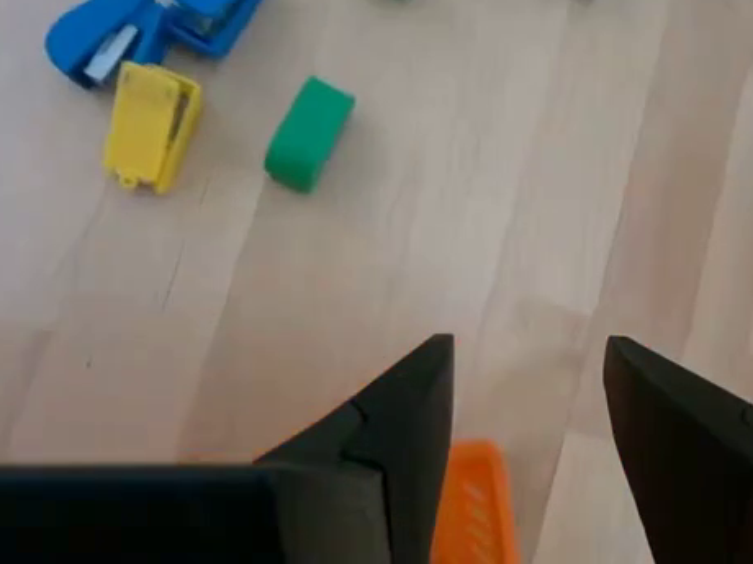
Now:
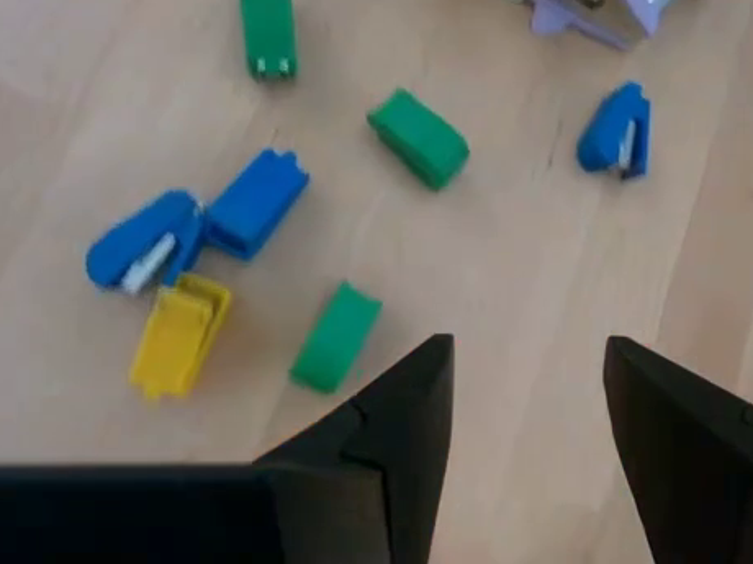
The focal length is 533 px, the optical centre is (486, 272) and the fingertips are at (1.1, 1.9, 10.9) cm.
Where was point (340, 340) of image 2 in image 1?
[313, 132]
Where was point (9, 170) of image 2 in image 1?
out of view
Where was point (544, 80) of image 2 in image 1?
out of view
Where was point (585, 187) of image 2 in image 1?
out of view
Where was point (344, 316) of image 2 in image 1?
[314, 107]
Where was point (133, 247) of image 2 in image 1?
[94, 33]
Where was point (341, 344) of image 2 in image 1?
[313, 137]
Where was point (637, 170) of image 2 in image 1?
out of view
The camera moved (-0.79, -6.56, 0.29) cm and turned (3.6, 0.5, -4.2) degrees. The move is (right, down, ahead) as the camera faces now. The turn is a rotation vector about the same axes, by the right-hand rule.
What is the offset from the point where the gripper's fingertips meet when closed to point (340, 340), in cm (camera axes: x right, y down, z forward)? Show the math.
Match in image 1: (313, 132)
Lens distortion: small
Without the rotation = (313, 132) rotated by (-3.6, -0.5, 4.2) degrees = (320, 155)
Disparity in y = 155 − 340 = -185 px
Pixels from centre = 155 − 272 = -117 px
Depth = (focal length × move down − pixels from centre × move ahead) ÷ disparity = (533 × (-6.56) − (-117) × 0.29) ÷ (-185) = (-3496.48 − (-33.93)) ÷ (-185) = -3462.55 ÷ (-185) = 18.7 cm
Right of the camera = (x − centre x) × depth ÷ focal length = (340 − 486) × 18.7 ÷ 533 = -5.1 cm
Down from the camera = (y − centre y) × depth ÷ focal length = (340 − 272) × 18.7 ÷ 533 = 2.4 cm
From the fingertips = (right, down, depth) − fingertips = (-5.1, 2.4, 18.7) − (1.1, 1.9, 10.9) = (-6.2, 0.5, 7.8) cm
Is that point where the fingertips would close? no
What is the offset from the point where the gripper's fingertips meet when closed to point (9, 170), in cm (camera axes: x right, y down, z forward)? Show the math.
Match in image 1: out of view, so can't triangulate
Estimated depth ≈ 16.9 cm
Right of the camera ≈ -15.3 cm
Down from the camera ≈ -3.3 cm
From the fingertips = (right, down, depth) − fingertips = (-15.3, -3.3, 16.9) − (1.1, 1.9, 10.9) = (-16.4, -5.2, 6.0) cm
Is that point where the fingertips would close? no
